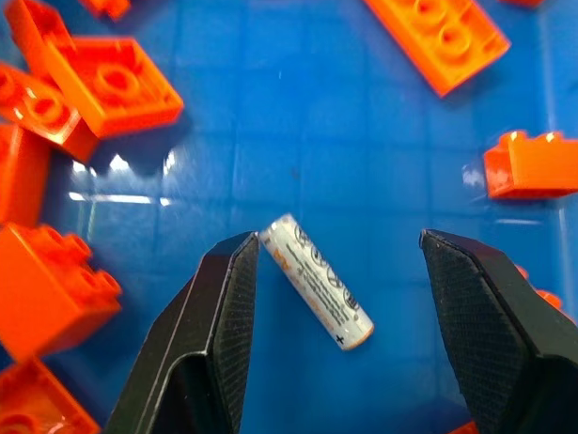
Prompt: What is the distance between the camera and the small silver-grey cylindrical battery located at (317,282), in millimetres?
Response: 118 millimetres

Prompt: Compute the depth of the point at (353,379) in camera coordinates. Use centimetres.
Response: 12.3 centimetres

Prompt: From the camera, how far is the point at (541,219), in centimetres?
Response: 14.5 centimetres

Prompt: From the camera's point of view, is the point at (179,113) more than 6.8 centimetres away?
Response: yes

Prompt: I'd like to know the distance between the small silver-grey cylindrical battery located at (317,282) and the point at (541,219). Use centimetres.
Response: 9.6 centimetres

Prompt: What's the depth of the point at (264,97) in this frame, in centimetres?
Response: 14.2 centimetres

